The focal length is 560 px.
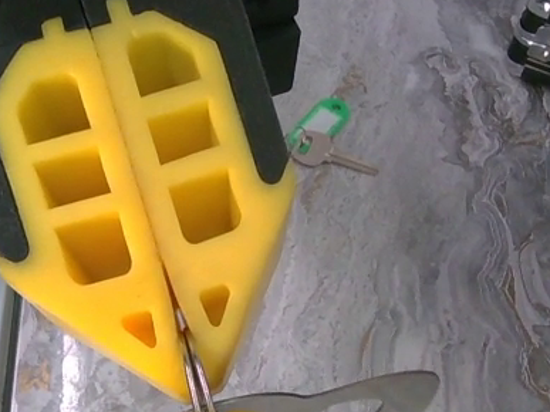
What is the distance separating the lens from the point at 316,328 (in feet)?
0.936

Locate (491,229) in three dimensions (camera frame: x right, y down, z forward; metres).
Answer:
(0.117, 0.013, 0.318)

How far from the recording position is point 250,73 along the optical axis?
0.307 ft

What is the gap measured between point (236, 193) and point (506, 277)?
24.8 centimetres

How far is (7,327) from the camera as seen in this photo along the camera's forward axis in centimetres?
28.6

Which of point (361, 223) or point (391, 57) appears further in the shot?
point (391, 57)

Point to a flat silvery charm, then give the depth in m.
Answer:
(387, 398), 0.263 m

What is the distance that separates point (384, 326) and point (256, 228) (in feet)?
0.692

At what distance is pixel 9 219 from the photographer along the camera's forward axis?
83 mm

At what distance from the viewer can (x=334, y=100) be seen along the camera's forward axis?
1.231 feet

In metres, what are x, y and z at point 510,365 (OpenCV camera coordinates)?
(0.112, 0.077, 0.274)

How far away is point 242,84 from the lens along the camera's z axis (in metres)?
0.093

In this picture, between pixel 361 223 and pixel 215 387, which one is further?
pixel 361 223

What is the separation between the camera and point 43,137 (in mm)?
92

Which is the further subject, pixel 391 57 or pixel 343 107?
pixel 391 57

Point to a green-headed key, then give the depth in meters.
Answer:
(320, 128), 0.361 meters

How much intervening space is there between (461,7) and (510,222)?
0.610 feet

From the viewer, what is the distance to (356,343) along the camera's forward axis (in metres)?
0.281

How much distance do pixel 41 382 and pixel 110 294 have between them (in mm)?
218
